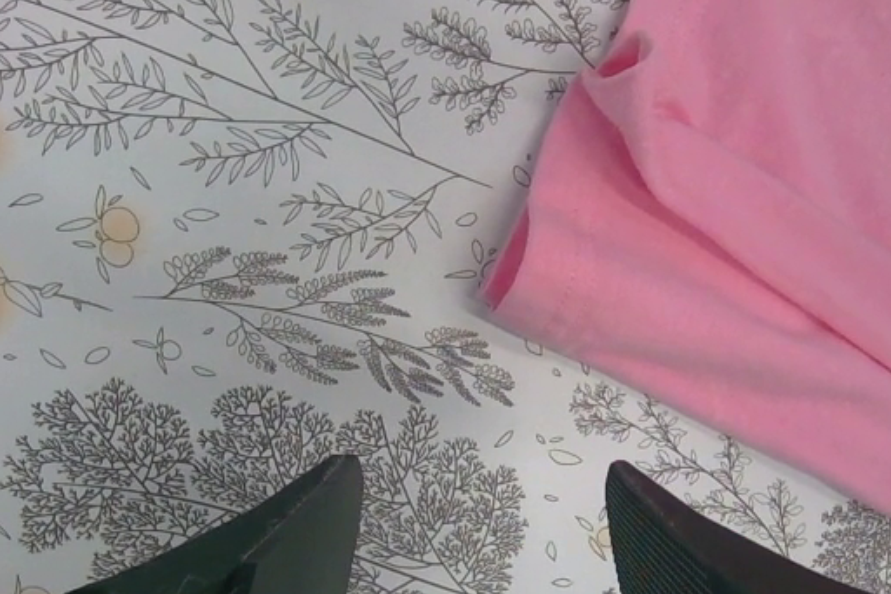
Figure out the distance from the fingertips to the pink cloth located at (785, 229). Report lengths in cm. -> 13.6cm
